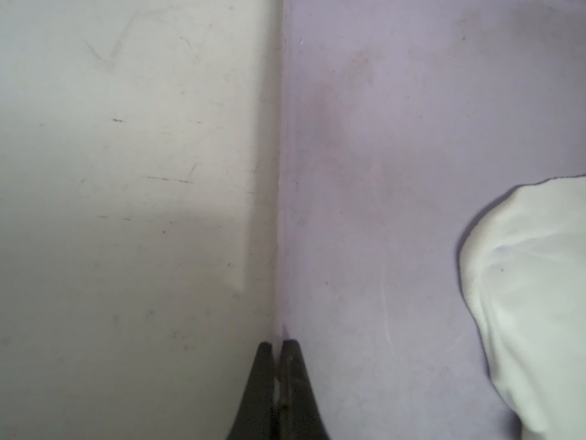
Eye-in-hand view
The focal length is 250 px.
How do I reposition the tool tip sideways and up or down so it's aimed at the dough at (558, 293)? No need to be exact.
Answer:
Getting the TCP in line with the dough at (558, 293) takes 13cm to the right and 0cm up.
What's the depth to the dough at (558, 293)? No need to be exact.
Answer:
The distance from the camera to the dough at (558, 293) is 11cm.
